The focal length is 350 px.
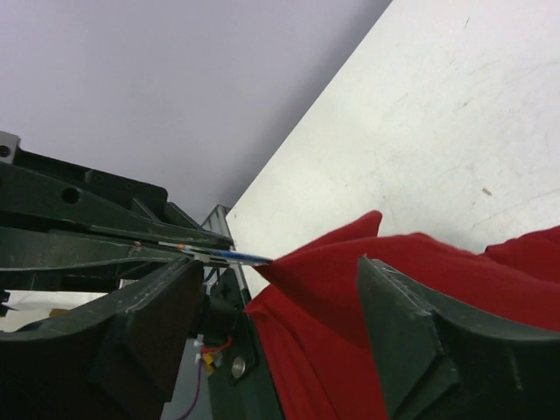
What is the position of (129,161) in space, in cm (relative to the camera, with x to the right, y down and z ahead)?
(-29.6, -9.4, 68.0)

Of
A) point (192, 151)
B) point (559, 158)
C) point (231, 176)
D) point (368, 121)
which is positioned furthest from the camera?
point (231, 176)

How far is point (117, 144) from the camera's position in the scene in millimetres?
654

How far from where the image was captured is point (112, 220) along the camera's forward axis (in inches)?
6.55

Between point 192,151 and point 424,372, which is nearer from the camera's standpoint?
point 424,372

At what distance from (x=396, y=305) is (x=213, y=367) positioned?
543 millimetres

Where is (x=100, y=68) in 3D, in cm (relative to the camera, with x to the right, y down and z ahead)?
(-29.9, -23.5, 57.2)

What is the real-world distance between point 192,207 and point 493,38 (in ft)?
2.050

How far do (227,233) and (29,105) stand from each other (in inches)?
16.15

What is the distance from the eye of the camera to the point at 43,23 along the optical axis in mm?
514

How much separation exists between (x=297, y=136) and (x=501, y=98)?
35.3 cm

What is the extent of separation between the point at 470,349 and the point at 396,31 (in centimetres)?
60.9

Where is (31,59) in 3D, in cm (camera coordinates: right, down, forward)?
(-38.8, -23.5, 53.4)

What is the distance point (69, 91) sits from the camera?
577 mm

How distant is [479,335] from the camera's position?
6.3 cm

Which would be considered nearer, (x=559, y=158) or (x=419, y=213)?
(x=559, y=158)

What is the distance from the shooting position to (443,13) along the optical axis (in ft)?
1.623

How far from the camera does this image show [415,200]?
40.9 cm

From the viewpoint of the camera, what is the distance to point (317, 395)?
0.398m

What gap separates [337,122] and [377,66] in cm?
10.9

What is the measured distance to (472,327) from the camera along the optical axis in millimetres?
68

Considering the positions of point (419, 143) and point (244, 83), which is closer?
point (419, 143)

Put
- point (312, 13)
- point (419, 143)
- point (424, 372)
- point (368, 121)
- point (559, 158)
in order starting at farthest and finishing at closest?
point (312, 13) → point (368, 121) → point (419, 143) → point (559, 158) → point (424, 372)
